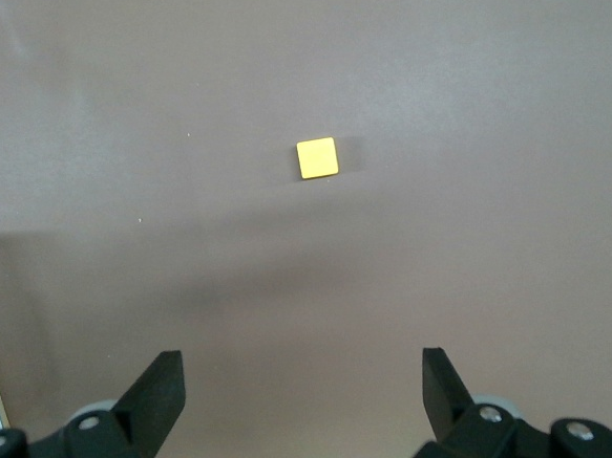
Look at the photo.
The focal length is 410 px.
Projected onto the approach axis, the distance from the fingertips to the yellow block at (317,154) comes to 40.2 cm.
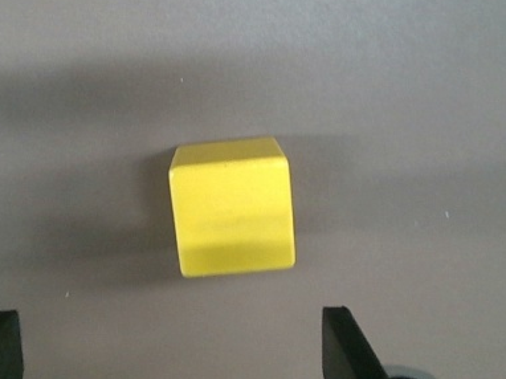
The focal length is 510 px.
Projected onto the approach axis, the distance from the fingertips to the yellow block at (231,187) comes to 4.9 cm.
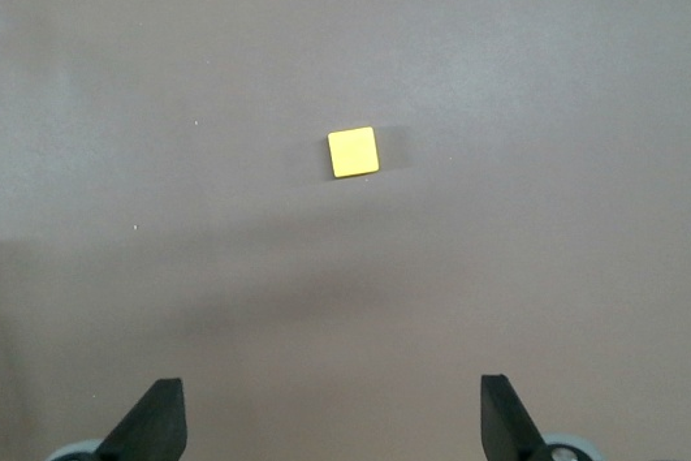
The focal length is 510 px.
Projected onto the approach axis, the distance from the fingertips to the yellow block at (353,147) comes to 41.0 cm.
